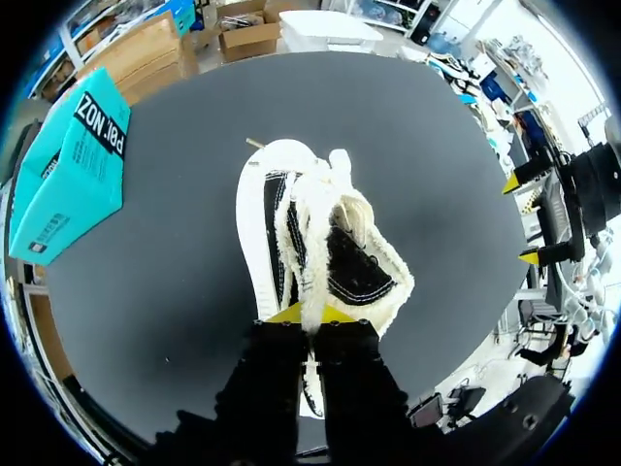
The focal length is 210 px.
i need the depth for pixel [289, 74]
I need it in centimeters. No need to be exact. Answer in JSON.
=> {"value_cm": 30}
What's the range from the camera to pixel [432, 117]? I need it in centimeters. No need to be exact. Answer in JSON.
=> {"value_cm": 33}
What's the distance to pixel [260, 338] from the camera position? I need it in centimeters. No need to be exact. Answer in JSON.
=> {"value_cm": 8}
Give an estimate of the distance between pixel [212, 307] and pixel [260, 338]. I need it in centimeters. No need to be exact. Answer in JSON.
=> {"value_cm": 17}
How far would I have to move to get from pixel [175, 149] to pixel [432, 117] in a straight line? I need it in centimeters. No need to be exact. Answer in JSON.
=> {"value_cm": 48}
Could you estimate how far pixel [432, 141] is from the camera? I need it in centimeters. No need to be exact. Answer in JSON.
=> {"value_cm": 31}
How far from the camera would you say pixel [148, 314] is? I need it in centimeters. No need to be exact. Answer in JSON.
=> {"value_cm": 19}
